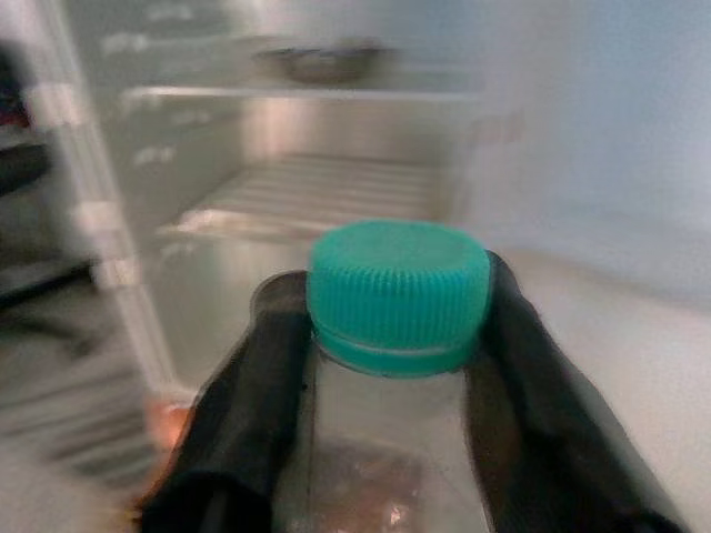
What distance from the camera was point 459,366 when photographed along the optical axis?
0.238 feet

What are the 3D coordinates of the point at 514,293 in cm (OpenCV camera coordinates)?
(2.8, 0.6, 7.7)

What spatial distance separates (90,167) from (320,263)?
476mm

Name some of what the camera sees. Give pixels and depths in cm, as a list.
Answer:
- bottle [394,332]: 6.7 cm
- teal cap [399,290]: 6.5 cm

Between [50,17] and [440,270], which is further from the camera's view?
[50,17]

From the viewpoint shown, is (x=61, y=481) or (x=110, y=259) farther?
(x=61, y=481)

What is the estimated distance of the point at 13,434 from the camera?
2.870ft

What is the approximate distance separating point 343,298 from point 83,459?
97.9 centimetres

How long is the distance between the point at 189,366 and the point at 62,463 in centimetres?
42.9

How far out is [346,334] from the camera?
6.9cm

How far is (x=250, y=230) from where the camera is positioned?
54.2cm

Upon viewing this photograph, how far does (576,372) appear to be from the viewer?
0.210 ft

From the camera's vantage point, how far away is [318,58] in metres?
0.48

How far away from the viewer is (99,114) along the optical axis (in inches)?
18.03

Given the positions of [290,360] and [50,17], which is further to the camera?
[50,17]

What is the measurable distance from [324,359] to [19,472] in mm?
1027

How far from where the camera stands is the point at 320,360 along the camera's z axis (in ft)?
0.24

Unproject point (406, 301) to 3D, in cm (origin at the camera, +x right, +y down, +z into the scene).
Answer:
(0.8, 0.6, 6.5)
